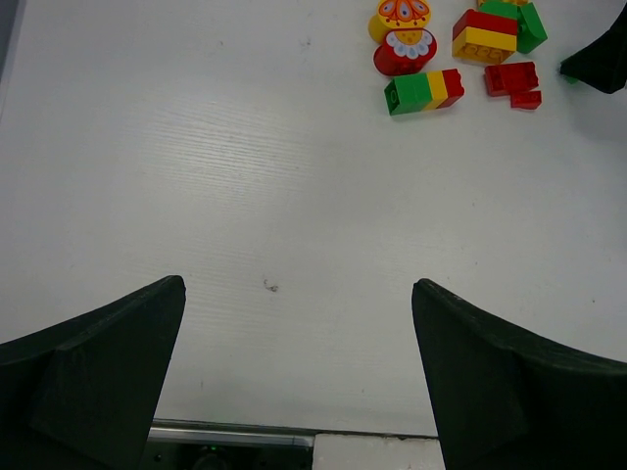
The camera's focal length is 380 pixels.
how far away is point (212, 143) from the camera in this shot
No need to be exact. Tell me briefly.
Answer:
Along the camera's viewing axis, point (212, 143) is 40 cm out.
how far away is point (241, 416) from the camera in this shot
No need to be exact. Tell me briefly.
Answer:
Along the camera's viewing axis, point (241, 416) is 38 cm out.
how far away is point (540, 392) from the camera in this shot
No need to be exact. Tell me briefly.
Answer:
Along the camera's viewing axis, point (540, 392) is 7 cm out.
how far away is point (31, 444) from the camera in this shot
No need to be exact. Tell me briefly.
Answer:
Along the camera's viewing axis, point (31, 444) is 7 cm out.
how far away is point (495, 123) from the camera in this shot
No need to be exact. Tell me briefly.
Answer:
Along the camera's viewing axis, point (495, 123) is 46 cm out.
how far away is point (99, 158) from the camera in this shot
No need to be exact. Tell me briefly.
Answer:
Along the camera's viewing axis, point (99, 158) is 38 cm out.
